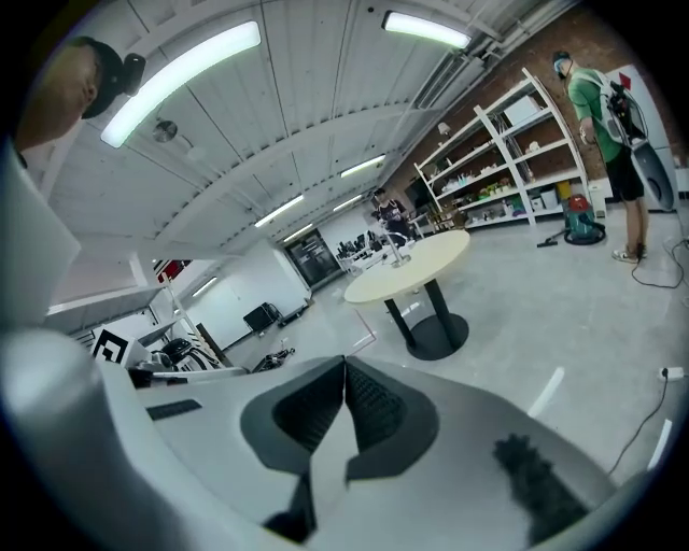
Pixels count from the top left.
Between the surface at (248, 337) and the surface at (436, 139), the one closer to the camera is the surface at (436, 139).
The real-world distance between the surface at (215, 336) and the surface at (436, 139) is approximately 30 feet.
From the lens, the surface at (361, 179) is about 17 feet away.
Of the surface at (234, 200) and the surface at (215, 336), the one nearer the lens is the surface at (234, 200).
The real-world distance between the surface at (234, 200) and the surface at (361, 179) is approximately 14 feet.
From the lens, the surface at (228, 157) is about 5 feet away.
